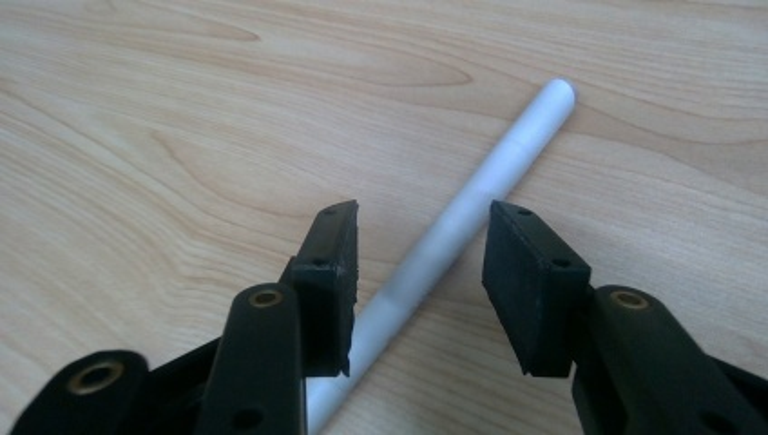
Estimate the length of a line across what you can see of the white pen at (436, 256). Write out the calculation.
Actual size ≈ 1.3 cm
Endpoints: (417, 241), (449, 267)
Apparent size = √((449 - 417)² + (267 - 241)²) = 41 px
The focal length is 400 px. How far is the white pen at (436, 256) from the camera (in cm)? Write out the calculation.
Distance = focal length · actual size / apparent size = 400 · 1.3 / 41 = 12.7 cm
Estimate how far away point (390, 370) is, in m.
0.12
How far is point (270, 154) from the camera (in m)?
0.15
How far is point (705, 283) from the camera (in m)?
0.11
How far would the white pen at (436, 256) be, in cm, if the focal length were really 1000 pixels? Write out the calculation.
Distance = focal length · actual size / apparent size = 1000 · 1.3 / 41 = 31.7 cm
